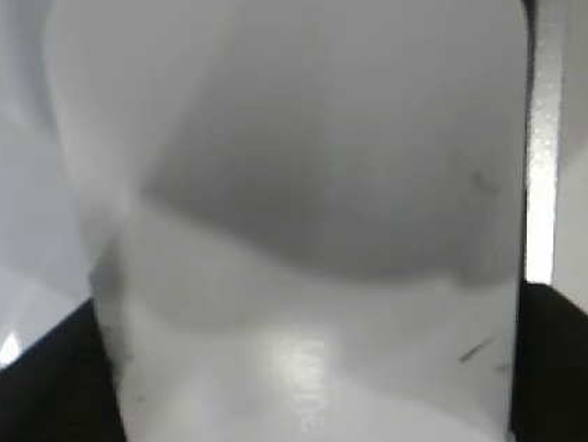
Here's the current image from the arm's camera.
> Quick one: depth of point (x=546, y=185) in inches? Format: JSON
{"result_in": 5}
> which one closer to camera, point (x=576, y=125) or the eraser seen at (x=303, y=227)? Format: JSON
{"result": "eraser seen at (x=303, y=227)"}
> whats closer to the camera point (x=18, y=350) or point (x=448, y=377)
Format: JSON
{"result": "point (x=448, y=377)"}
